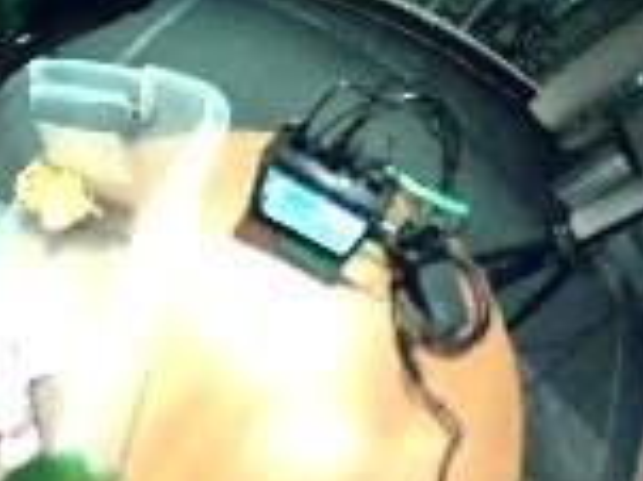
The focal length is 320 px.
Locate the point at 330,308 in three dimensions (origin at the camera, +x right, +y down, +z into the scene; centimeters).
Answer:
(1.1, 8.0, 38.1)

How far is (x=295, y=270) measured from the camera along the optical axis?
39.6 centimetres

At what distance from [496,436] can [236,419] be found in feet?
1.161

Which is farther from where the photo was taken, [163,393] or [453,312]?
[453,312]

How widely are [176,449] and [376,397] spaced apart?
0.752ft

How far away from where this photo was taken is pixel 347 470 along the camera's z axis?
28.3 centimetres

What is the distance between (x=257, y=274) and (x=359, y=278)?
128 millimetres

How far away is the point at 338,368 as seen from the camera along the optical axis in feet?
1.130

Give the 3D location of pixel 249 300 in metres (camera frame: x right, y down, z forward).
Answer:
(-0.082, 0.066, 0.358)

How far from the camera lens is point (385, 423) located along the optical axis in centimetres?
32.5

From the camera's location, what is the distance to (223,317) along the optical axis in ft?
1.109

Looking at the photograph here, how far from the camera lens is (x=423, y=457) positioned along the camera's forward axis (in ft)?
1.033

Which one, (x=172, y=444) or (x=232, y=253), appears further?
(x=232, y=253)

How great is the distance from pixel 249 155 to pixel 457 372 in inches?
16.66

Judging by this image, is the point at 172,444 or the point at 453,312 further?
the point at 453,312

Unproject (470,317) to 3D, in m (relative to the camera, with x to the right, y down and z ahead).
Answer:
(0.219, 0.099, 0.444)

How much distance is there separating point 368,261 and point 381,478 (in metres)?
0.269

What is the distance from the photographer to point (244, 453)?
0.263 m

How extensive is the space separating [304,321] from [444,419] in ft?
0.715

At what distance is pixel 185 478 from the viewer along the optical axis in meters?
0.231

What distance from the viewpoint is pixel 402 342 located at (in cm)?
38.0
